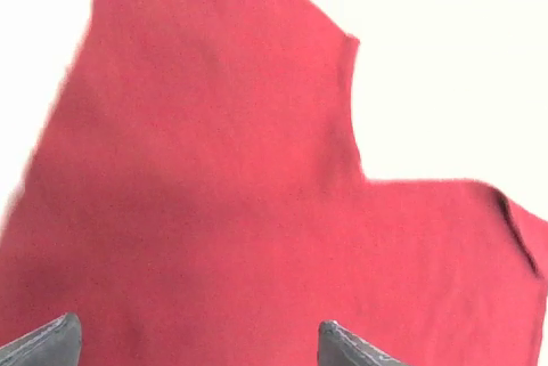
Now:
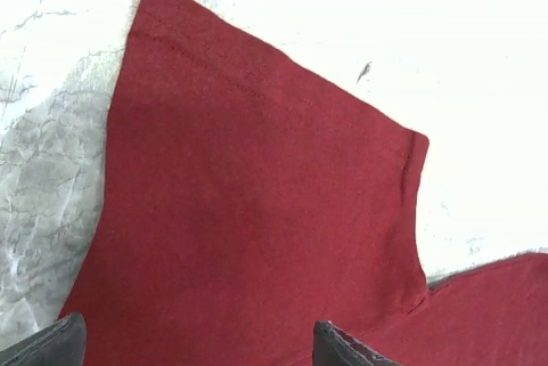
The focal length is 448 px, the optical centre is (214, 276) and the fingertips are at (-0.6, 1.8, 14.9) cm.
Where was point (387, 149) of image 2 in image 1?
[326, 43]
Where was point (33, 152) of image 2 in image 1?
out of view
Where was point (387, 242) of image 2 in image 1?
[329, 129]
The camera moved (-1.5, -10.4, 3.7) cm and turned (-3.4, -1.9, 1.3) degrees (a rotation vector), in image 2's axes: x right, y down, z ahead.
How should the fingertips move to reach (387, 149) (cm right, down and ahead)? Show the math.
In image 1: (326, 43)
Lens distortion: small
Without the rotation = (326, 43) rotated by (3.4, 1.9, -1.3) degrees = (340, 3)
Parallax in y = 3 - 149 = -146 px
Pixels from centre = 3 - 276 = -273 px
Depth = (focal length × move down - pixels from centre × move ahead) / parallax = (448 × (-10.4) - (-273) × 3.7) / (-146) = (-4659.2 - (-1010.1)) / (-146) = -3649.1 / (-146) = 25.0 cm
Right of the camera = (x - centre x) × depth / focal length = (387 - 214) × 25.0 / 448 = 9.7 cm
Down from the camera = (y - centre y) × depth / focal length = (149 - 276) × 25.0 / 448 = -7.1 cm
From the fingertips = (right, down, depth) - fingertips = (9.7, -7.1, 25.0) - (-0.6, 1.8, 14.9) = (10.3, -8.9, 10.1) cm
Between the fingers? no
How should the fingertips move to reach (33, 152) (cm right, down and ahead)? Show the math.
In image 1: out of view, so can't triangulate
Depth ≈ 16.1 cm
Right of the camera = (x - centre x) × depth / focal length = (33 - 214) × 16.1 / 448 = -6.5 cm
Down from the camera = (y - centre y) × depth / focal length = (152 - 276) × 16.1 / 448 = -4.5 cm
From the fingertips = (right, down, depth) - fingertips = (-6.5, -4.5, 16.1) - (-0.6, 1.8, 14.9) = (-5.9, -6.3, 1.2) cm
Between the fingers? no
